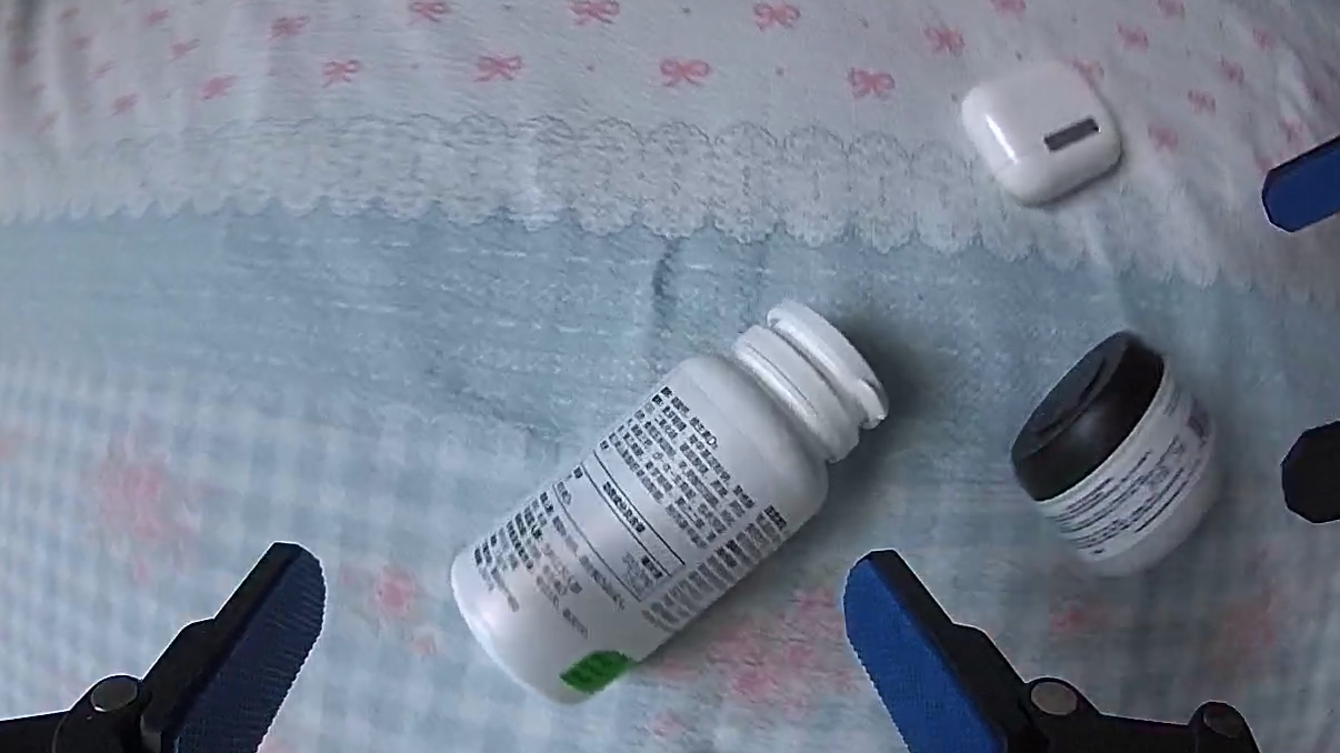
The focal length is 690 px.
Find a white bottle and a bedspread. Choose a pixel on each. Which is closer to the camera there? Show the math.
White bottle: at (712, 472), depth ≈ 13.7 cm
Bedspread: at (392, 101), depth ≈ 21.2 cm
Depths: 13.7 < 21.2
Closer: white bottle
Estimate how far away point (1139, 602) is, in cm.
15.0
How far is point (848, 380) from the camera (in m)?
0.142
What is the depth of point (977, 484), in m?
0.167
